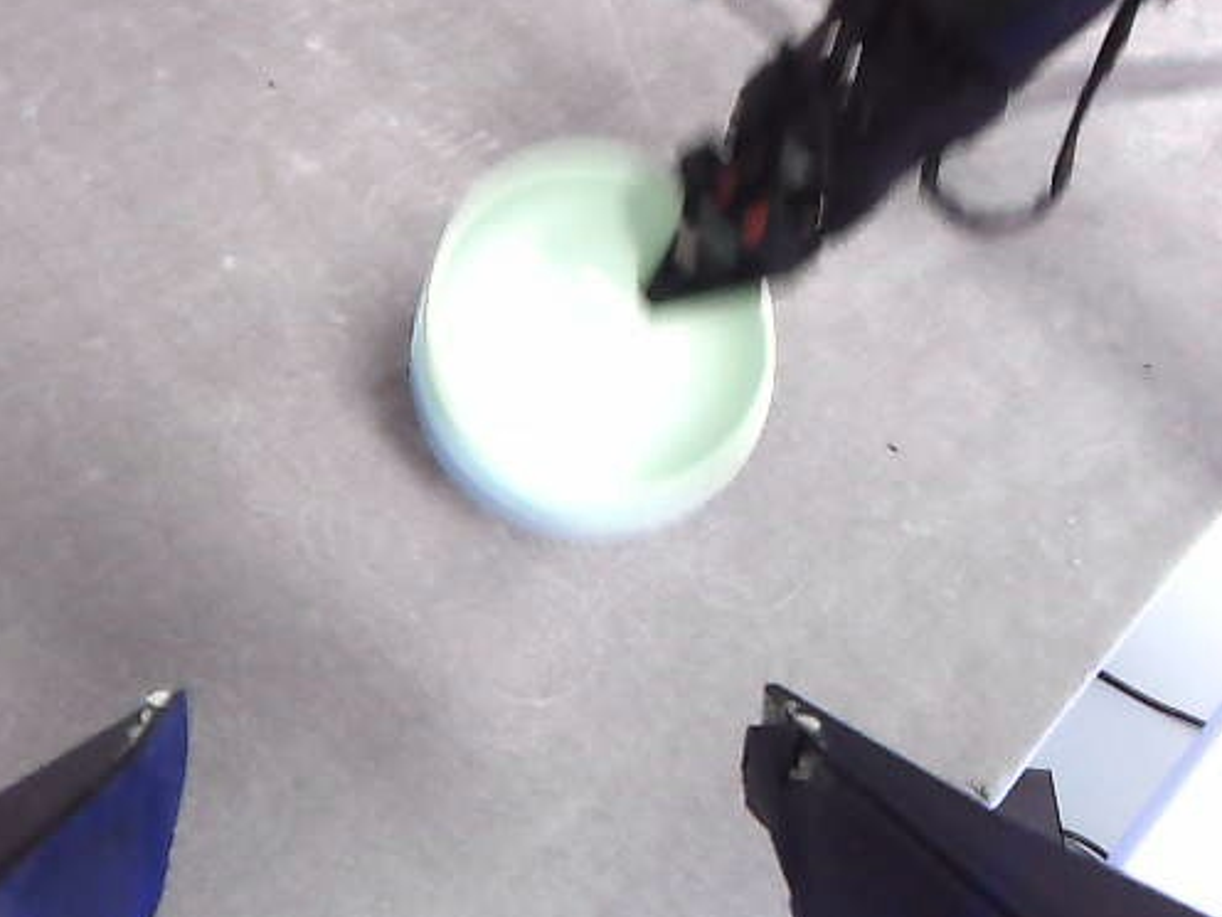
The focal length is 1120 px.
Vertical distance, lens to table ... 0.437 m
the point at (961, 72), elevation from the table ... 0.213 m
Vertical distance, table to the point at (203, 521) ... 0.000 m
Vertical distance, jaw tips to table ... 0.308 m
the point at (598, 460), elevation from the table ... 0.076 m
